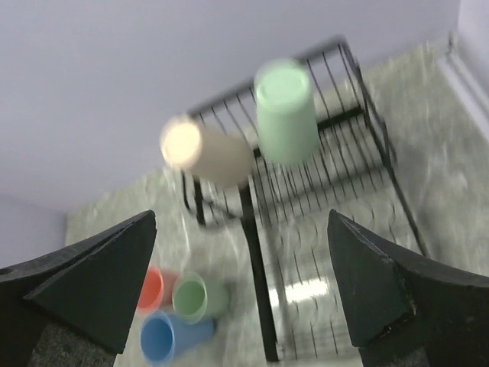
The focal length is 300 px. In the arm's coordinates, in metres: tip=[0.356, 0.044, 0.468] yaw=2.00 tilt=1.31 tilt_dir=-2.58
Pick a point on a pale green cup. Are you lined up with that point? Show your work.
Pale green cup: pixel (208, 297)
Going straight down, the gripper lands at: (366, 284)
Error right in the image: about -0.261 m
Error up in the image: about -0.020 m
Image right, in the arm's axes = (cos(yaw), sin(yaw)) = (cos(2.00), sin(2.00)) = (-0.416, 0.909)
Image up, in the arm's axes = (-sin(yaw), cos(yaw)) = (-0.909, -0.416)
Move = error right * image right + error up * image up = -0.261 * (-0.416, 0.909) + (-0.020) * (-0.909, -0.416) = (0.127, -0.229) m
Target = tip + move = (0.356, 0.044) + (0.127, -0.229) = (0.483, -0.185) m
Distance to move = sqrt(0.127^2 + (-0.229)^2) = 0.262 m
Lined up (within 0.02 m)? 0.262 >= 0.02, so no
